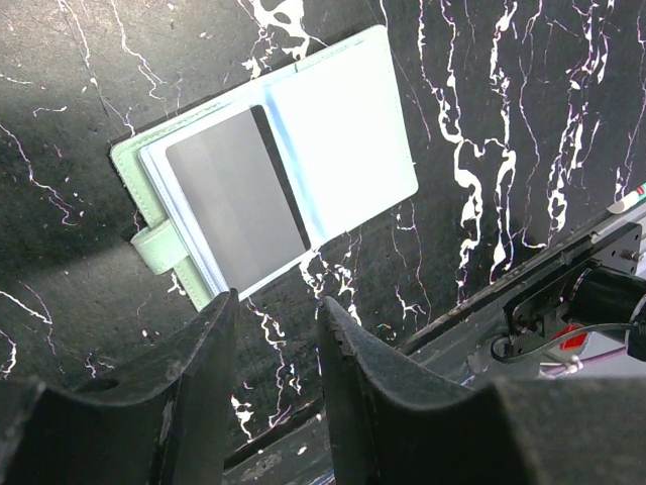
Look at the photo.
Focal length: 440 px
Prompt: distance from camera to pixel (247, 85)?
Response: 217 mm.

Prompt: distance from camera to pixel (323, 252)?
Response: 276 mm.

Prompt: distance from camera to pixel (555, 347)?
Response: 475 mm.

